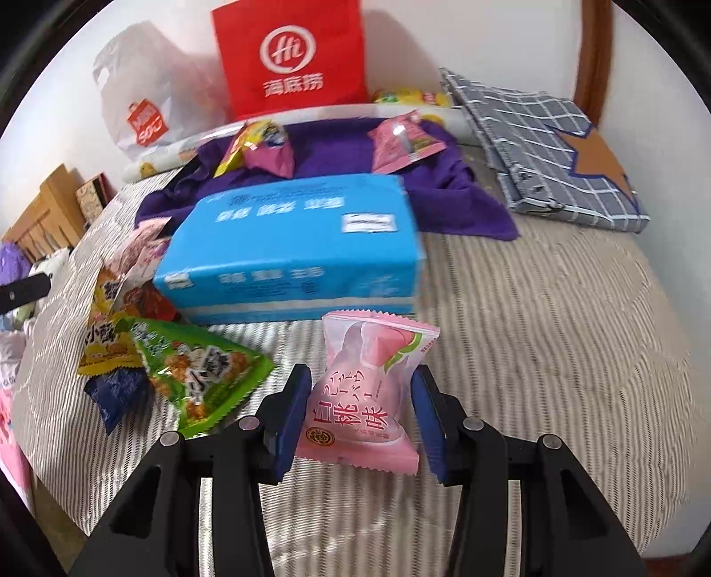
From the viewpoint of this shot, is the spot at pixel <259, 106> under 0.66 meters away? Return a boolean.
true

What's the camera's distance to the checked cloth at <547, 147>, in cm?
26.7

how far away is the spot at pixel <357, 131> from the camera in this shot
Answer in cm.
32.0

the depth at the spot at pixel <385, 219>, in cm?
13.9

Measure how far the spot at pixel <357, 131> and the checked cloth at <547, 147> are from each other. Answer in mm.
268

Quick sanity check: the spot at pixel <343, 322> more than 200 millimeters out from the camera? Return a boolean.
false

